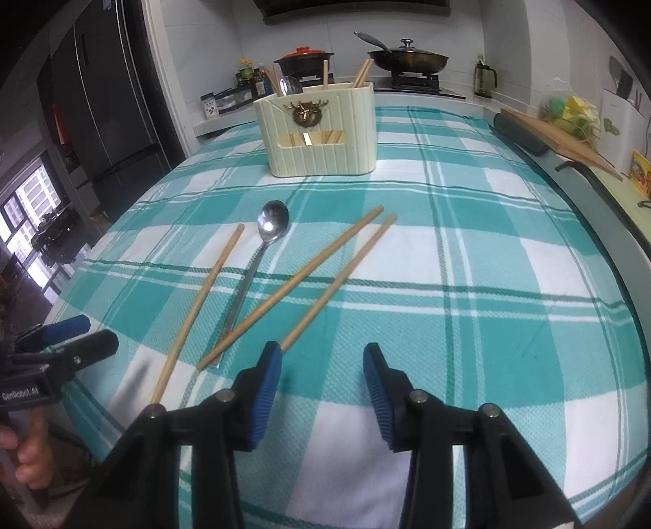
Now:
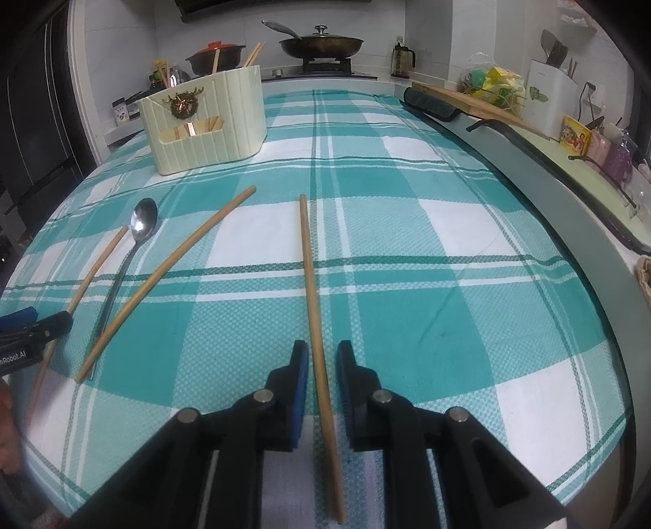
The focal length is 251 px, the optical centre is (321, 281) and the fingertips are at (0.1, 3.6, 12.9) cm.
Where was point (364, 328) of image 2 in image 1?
[483, 345]
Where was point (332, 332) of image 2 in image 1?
[461, 346]
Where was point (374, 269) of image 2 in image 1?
[490, 298]
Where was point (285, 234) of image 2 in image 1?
[419, 257]
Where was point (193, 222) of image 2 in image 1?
[327, 231]
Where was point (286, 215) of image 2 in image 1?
[417, 239]
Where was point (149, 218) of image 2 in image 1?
[280, 220]
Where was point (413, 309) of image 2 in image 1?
[517, 334]
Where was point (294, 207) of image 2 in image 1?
[422, 232]
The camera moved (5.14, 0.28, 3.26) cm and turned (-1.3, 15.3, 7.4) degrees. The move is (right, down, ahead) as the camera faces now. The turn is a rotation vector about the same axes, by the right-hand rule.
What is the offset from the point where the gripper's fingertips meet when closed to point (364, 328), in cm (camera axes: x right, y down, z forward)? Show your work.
In image 1: (483, 345)
Lens distortion: too large to triangulate
Depth ~ 13.6 cm
Right of the camera = (x - centre x) * depth / focal length = (364 - 321) * 13.6 / 251 = 2.3 cm
Down from the camera = (y - centre y) * depth / focal length = (328 - 281) * 13.6 / 251 = 2.5 cm
Offset = (right, down, depth) - fingertips = (2.3, 2.5, 13.6) - (0.1, 3.6, 12.9) = (2.2, -1.1, 0.7) cm
Between the fingers? maybe
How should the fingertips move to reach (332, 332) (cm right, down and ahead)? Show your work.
In image 1: (461, 346)
Lens distortion: too large to triangulate
Depth ~ 13.5 cm
Right of the camera = (x - centre x) * depth / focal length = (332 - 321) * 13.5 / 251 = 0.6 cm
Down from the camera = (y - centre y) * depth / focal length = (332 - 281) * 13.5 / 251 = 2.7 cm
Offset = (right, down, depth) - fingertips = (0.6, 2.7, 13.5) - (0.1, 3.6, 12.9) = (0.5, -0.9, 0.6) cm
Between the fingers? maybe
